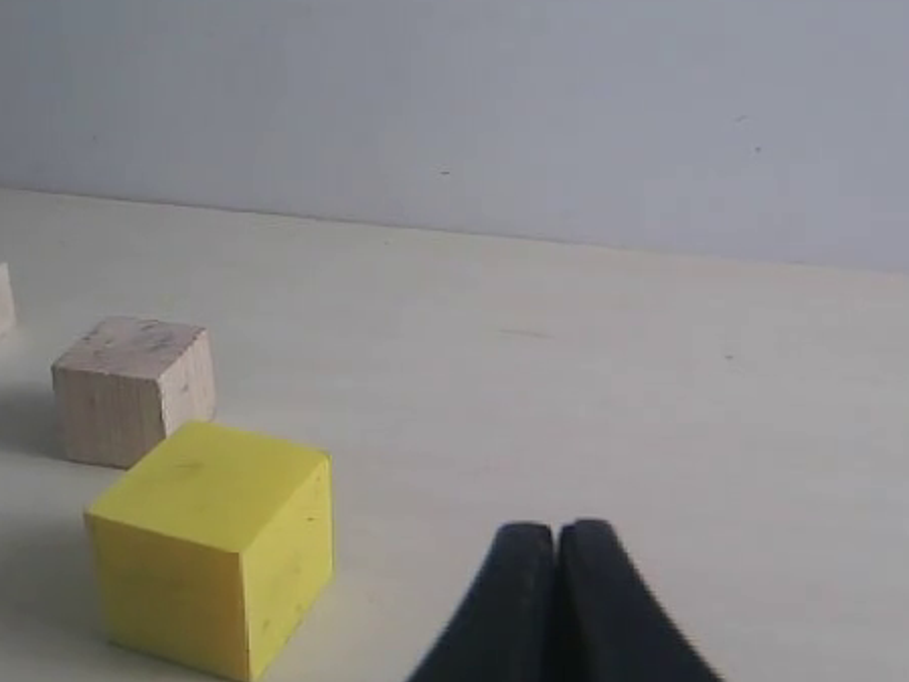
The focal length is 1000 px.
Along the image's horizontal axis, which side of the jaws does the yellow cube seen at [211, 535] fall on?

left

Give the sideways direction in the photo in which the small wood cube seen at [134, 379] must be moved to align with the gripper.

right

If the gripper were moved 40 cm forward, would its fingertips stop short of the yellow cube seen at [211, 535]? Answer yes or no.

no

